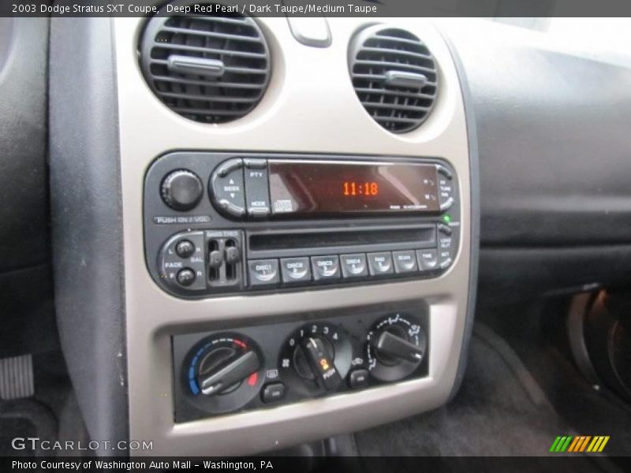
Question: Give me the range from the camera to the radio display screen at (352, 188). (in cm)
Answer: 55.6 cm

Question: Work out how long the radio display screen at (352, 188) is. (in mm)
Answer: 110 mm

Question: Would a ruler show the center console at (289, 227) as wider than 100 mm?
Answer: Yep

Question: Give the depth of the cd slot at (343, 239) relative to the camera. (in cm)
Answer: 55.9 cm

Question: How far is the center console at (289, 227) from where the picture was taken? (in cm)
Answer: 53.7 cm

